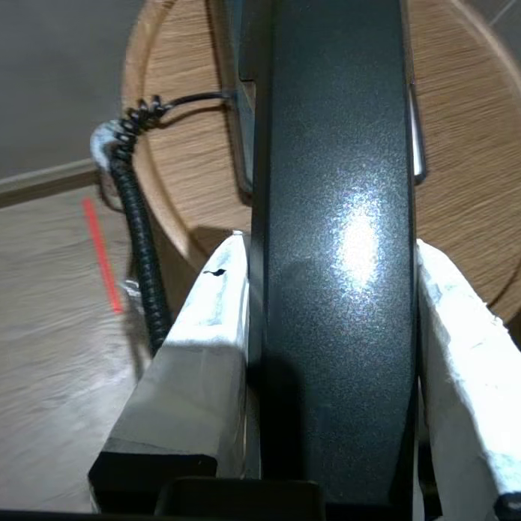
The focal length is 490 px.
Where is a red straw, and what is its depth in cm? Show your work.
Location: (87, 203)
Edges: (86, 198), (118, 313)
Apparent span = √((118 − 86)² + (313 − 198)²) = 119 px
Real span ≈ 23.9 cm
Distance from the camera = focal length × real span / apparent span = 490 × 23.9 / 119 = 98.4 cm
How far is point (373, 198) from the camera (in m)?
0.10
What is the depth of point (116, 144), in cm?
34.8
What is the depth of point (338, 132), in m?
0.11
